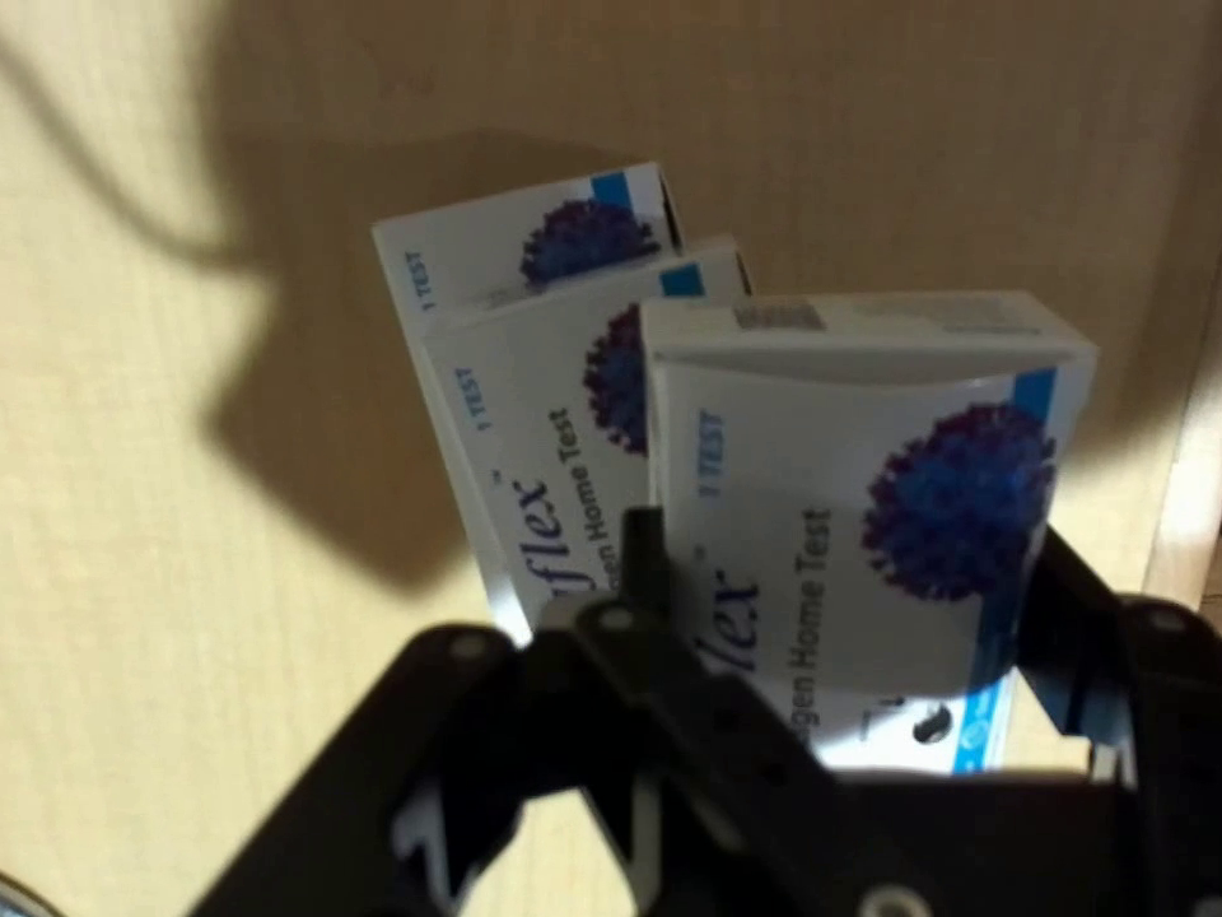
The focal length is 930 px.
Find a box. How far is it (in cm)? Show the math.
Location: (861, 415)
Opposite edges: (667, 539), (1043, 530)
Apparent size = √((1043 − 667)² + (539 − 530)²) = 376 px
Real size ≈ 5.5 cm
Depth = focal length × real size / apparent size = 930 × 5.5 / 376 = 13.6 cm
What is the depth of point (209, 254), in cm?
23.6
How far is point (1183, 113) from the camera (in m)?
0.228
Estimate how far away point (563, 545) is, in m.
0.192
